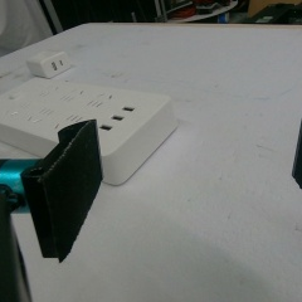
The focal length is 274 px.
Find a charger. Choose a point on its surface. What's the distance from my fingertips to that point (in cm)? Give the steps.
Where the fingertips would meet: at (197, 171), depth ~ 11.2 cm
Charger: at (49, 62), depth ~ 41.2 cm
Ahead = object depth - fingertip depth = 41.2 - 11.2 = 30.0 cm
Right of the fingertips ~ -19.9 cm
Down from the fingertips ~ -14.4 cm
Total distance = sqrt(ahead**2 + right**2 + down**2) = sqrt(30.0**2 + (-19.9)**2 + (-14.4)**2) = 38.8 cm
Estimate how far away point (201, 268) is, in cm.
14.2
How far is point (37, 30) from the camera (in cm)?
161.9
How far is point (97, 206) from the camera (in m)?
0.19
